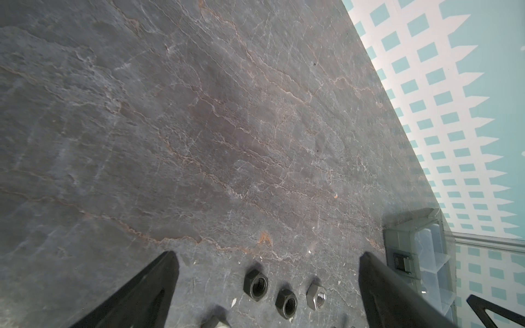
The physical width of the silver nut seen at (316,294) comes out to 2.7 centimetres.
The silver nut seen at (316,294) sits 21.7 centimetres from the camera.
